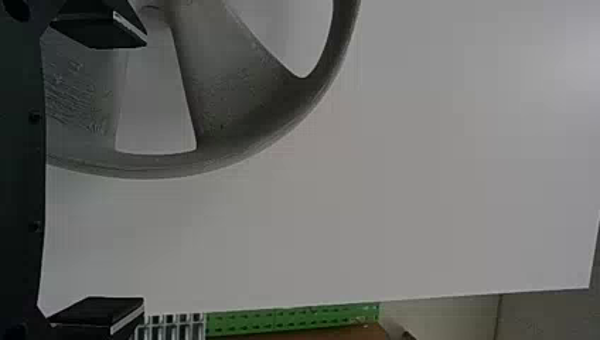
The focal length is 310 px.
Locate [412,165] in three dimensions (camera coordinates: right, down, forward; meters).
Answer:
(0.127, -0.009, 0.348)

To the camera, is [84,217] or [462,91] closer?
[84,217]

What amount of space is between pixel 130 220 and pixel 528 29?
50.3 cm

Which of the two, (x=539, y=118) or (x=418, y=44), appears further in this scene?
(x=539, y=118)

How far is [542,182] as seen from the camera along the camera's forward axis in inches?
15.90

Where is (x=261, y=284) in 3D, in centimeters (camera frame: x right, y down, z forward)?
(-4.2, 11.4, 31.3)

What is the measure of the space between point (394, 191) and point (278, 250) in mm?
144

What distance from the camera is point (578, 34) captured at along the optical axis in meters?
0.400

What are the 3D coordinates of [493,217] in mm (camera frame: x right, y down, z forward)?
(244, 57, 386)

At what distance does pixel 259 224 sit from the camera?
1.008 feet

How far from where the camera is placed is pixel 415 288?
36.4 cm

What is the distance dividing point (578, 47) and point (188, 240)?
21.23 inches

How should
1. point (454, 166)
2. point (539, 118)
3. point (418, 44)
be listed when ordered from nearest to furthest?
1. point (418, 44)
2. point (454, 166)
3. point (539, 118)

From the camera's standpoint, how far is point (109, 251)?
0.894ft

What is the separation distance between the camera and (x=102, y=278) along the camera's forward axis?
27.3 cm

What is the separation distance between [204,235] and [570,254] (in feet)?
1.634

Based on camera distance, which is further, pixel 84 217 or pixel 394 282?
pixel 394 282

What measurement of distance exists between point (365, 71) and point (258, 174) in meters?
0.157

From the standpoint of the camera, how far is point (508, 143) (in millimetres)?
383

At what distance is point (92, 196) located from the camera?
265mm

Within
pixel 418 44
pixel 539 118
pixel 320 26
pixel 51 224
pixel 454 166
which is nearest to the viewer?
pixel 51 224

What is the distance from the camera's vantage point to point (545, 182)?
40.5 centimetres
